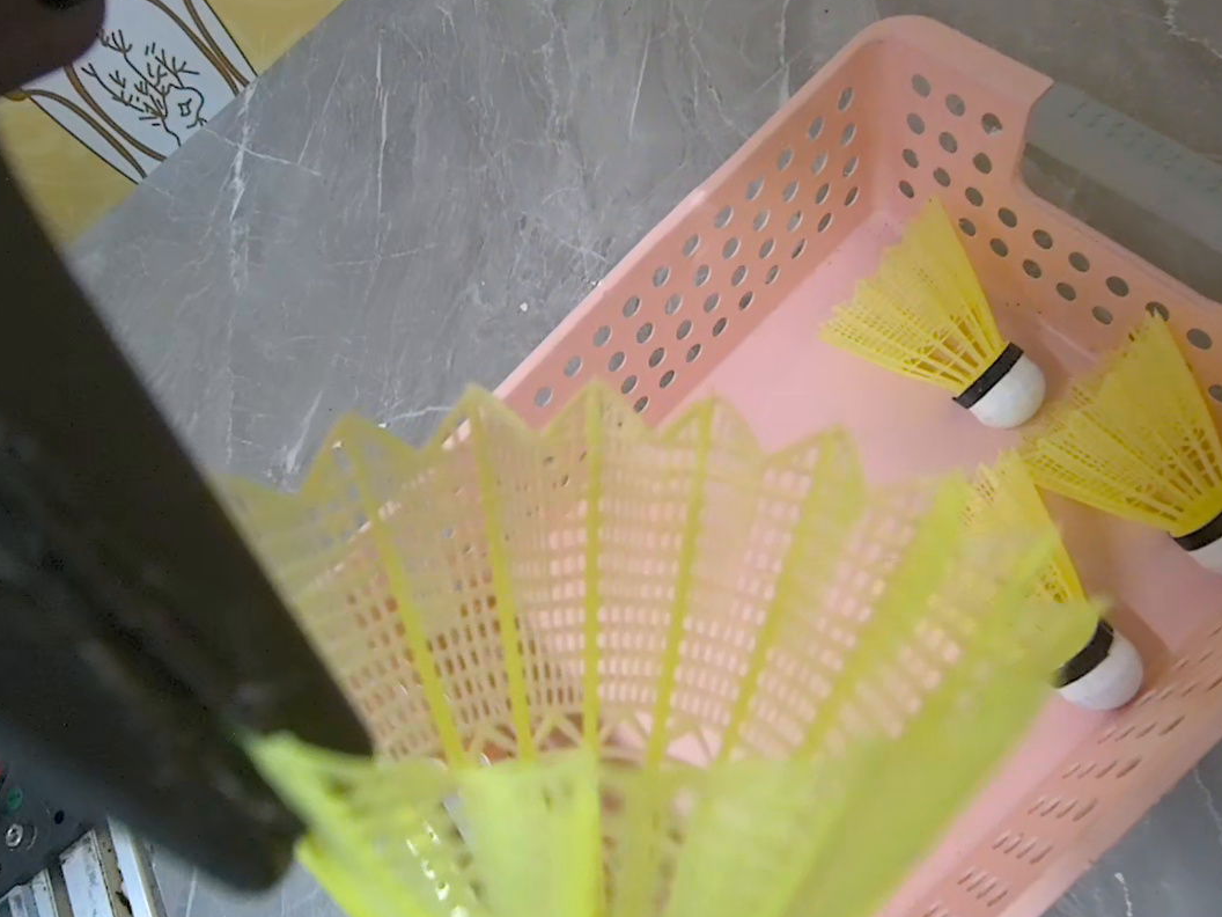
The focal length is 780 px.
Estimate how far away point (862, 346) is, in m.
0.29
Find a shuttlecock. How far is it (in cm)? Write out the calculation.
Position in the image: (915, 318)
Opposite edges: (878, 267), (1037, 408)
Apparent size = √((1037 − 878)² + (408 − 267)²) = 213 px
True size ≈ 7.6 cm
Distance from the camera = focal length × true size ÷ apparent size = 780 × 7.6 ÷ 213 = 27.8 cm
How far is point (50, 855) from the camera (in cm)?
36.8
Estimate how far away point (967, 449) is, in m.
0.30
